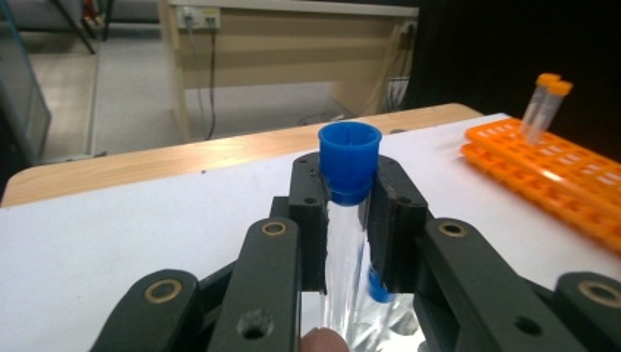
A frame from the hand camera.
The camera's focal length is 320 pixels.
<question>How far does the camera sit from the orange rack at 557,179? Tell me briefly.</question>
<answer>It's roughly 0.360m from the lens.</answer>
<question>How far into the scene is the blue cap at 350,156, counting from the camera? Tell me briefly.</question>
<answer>Its depth is about 0.092m.</answer>
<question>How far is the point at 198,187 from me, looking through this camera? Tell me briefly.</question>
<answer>0.353m.</answer>
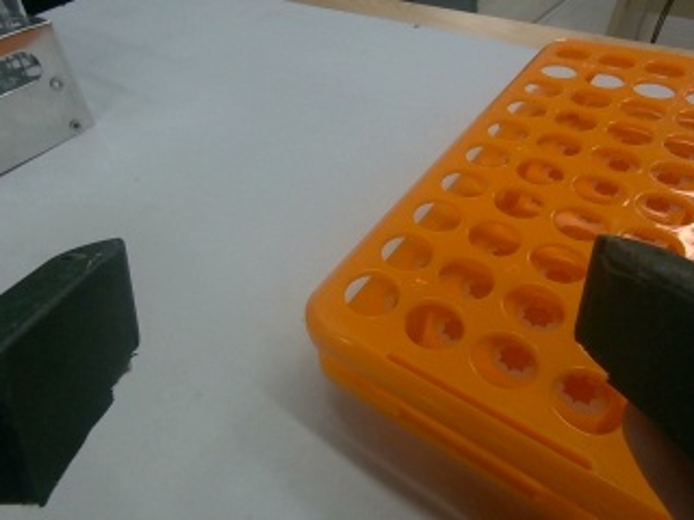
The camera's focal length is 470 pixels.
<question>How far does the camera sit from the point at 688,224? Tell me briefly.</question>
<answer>It's roughly 0.170m from the lens.</answer>
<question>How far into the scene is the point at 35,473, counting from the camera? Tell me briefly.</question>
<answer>Its depth is about 0.059m.</answer>
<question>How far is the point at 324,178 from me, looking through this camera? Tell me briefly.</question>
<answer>0.277m.</answer>
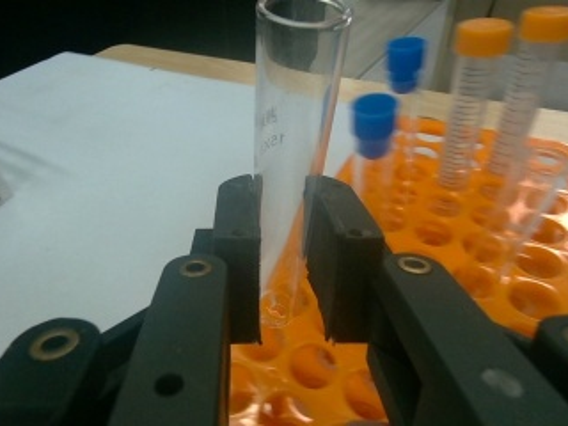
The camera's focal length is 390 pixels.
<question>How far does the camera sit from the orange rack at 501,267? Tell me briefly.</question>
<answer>It's roughly 0.180m from the lens.</answer>
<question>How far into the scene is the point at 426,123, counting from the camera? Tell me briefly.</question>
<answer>Its depth is about 0.275m.</answer>
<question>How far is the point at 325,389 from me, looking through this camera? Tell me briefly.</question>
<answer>0.142m.</answer>
